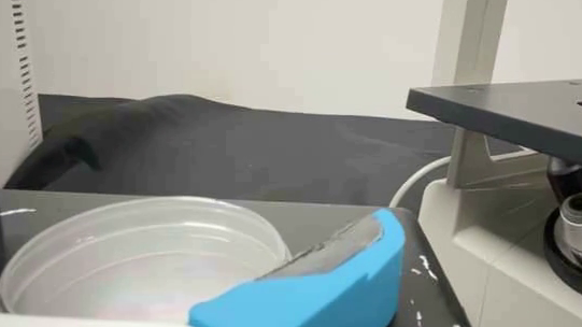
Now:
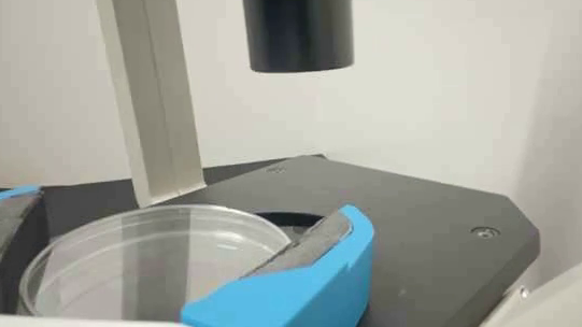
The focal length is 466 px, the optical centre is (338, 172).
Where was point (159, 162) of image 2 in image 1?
[473, 45]
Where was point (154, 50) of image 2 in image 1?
out of view
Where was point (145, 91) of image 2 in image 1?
out of view
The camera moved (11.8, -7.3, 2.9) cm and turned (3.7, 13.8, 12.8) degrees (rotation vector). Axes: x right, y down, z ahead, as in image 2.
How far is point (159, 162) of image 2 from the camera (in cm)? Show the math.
Same point in image 1: (473, 45)
Lens distortion: small
Without the rotation = (473, 45) rotated by (-3.7, -13.8, -12.8) degrees = (331, 67)
Disparity in x = 331 - 159 = 172 px
Pixels from centre = 331 - 338 = -7 px
Depth = (focal length * move right - pixels from centre * move ahead) / disparity = (466 * 11.8 - (-7) * 2.9) / 172 = (5498.8 - (-20.3)) / 172 = 5519.1 / 172 = 32.1 cm
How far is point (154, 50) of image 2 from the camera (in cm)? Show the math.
Same point in image 1: out of view, so can't triangulate
Estimated depth ~ 31.2 cm
